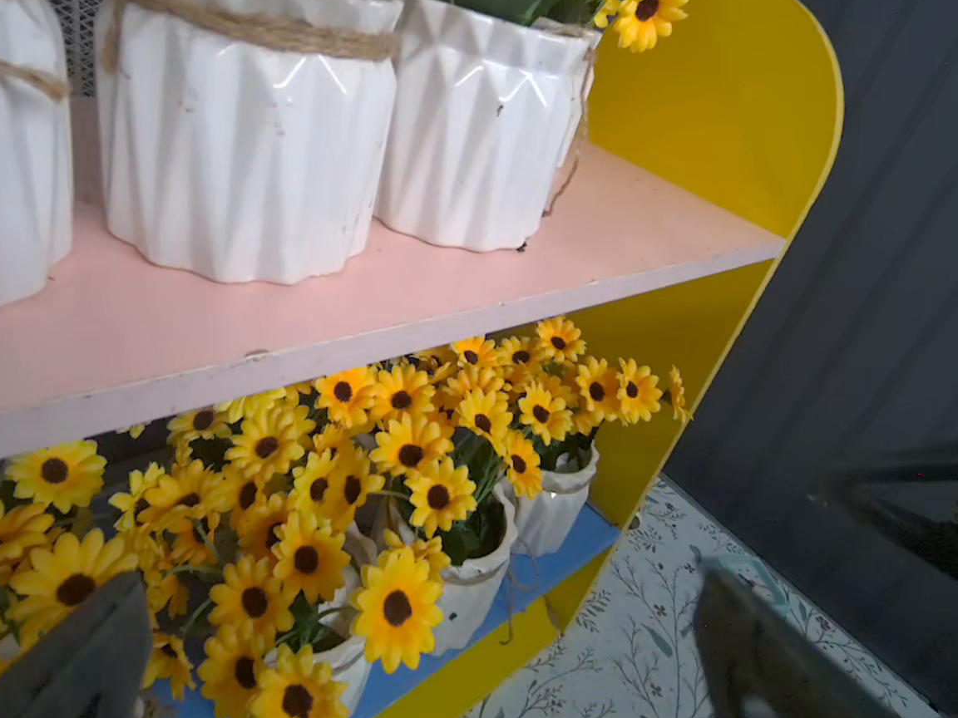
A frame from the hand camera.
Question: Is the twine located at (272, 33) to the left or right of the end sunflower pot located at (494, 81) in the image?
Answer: left

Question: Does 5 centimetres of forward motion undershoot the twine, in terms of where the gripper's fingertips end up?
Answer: Yes.

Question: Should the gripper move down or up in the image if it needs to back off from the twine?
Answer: down

